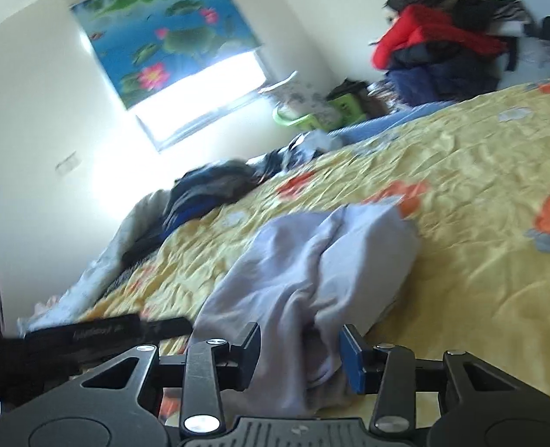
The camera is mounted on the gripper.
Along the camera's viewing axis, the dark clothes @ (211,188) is 0.84 m out.
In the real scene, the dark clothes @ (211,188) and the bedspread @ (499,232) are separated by 0.72 m, point to point.
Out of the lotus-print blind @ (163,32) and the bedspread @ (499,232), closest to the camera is the bedspread.
